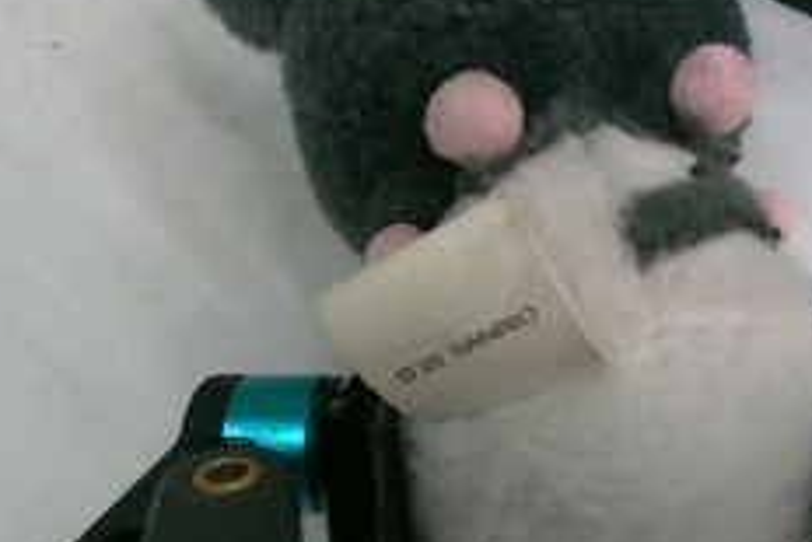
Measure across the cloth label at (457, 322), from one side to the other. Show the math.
Real size ≈ 1.7 cm
Edges: (414, 241), (502, 405)
Size in the image = √((502 - 414)² + (405 - 241)²) = 186 px
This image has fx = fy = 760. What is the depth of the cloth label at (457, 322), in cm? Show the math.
Distance = focal length · real size / size in the image = 760 · 1.7 / 186 = 6.9 cm
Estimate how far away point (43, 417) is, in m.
0.118
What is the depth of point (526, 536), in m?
0.072
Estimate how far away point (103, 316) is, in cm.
12.5
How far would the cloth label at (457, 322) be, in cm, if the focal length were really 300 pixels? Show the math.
Distance = focal length · real size / size in the image = 300 · 1.7 / 186 = 2.7 cm
